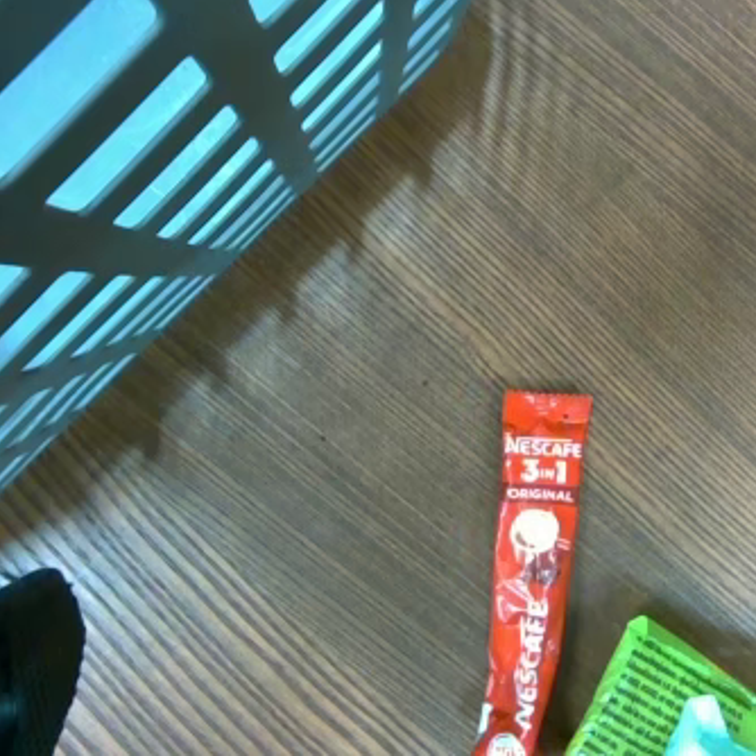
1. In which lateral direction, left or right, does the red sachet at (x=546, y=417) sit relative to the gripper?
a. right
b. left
a
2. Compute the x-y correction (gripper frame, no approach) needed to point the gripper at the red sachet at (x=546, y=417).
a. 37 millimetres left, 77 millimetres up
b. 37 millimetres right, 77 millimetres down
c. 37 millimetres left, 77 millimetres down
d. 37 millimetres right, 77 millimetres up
b
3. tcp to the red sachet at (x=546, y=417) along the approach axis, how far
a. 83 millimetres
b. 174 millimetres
b
